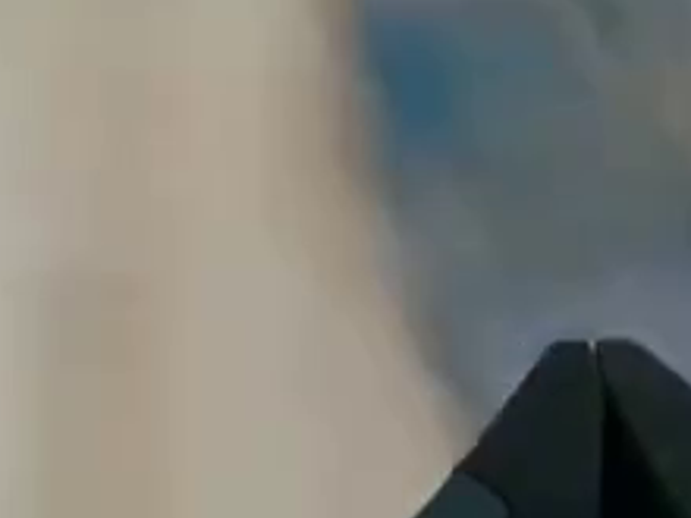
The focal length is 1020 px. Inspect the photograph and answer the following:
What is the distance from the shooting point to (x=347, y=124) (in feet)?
1.13

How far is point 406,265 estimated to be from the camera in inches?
12.62

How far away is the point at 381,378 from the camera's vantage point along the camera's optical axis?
1.018 feet

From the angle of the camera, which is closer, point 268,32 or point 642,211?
point 642,211

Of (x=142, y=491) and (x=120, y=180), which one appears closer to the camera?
(x=142, y=491)

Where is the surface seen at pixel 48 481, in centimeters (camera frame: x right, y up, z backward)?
(-8.4, -6.5, -31.2)

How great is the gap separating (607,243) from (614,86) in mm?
59

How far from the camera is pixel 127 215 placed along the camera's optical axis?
34.0cm

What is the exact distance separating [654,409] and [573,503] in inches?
0.86

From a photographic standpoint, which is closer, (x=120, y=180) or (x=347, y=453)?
(x=347, y=453)

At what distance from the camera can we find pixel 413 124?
1.109ft

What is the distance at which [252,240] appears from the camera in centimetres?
33.3

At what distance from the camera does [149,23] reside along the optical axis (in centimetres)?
36.6

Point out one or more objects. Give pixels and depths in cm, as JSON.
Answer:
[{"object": "blurred case", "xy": [632, 139], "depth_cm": 32.7}]

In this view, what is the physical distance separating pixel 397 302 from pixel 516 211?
0.158 ft

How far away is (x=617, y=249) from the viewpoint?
0.31 m

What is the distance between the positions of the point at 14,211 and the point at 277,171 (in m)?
0.09

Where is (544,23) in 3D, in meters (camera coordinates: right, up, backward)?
(0.071, 0.083, -0.348)
